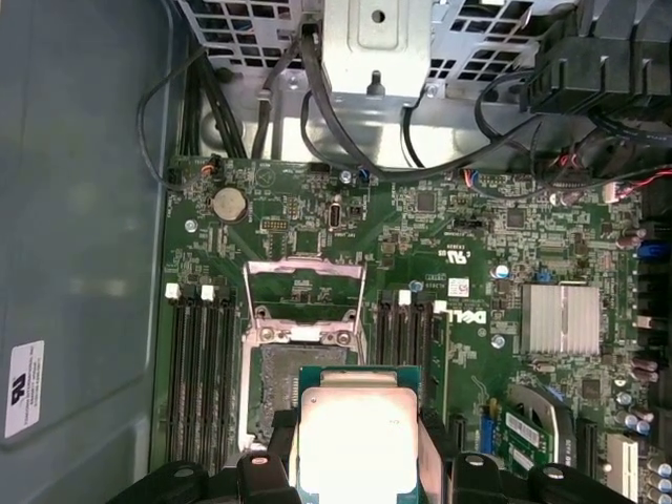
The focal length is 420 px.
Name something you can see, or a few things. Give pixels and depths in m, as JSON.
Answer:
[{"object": "open motherboard socket", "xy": [278, 372], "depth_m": 0.252}, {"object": "finned silver heatsink", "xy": [562, 318], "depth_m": 0.252}, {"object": "cpu", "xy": [358, 435], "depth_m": 0.148}]

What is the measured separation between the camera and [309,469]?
0.150 meters

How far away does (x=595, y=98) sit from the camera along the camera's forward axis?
0.656ft

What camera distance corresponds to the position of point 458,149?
28.0 cm

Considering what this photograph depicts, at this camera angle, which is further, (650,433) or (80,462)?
(650,433)

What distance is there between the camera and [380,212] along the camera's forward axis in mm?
263

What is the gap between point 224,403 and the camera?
25.1 cm

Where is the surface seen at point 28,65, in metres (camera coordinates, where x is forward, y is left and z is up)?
(0.138, 0.102, 0.064)

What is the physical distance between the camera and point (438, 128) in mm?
281

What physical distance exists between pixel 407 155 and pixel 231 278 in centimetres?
14.0

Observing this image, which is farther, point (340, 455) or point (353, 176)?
point (353, 176)

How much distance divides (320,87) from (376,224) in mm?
96

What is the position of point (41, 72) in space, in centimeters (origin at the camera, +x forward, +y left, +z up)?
(14.4, 10.2, 6.4)

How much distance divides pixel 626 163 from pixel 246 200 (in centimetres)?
24.3

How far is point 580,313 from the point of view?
0.835ft

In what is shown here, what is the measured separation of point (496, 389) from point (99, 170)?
0.251 meters

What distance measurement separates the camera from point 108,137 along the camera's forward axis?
0.629ft
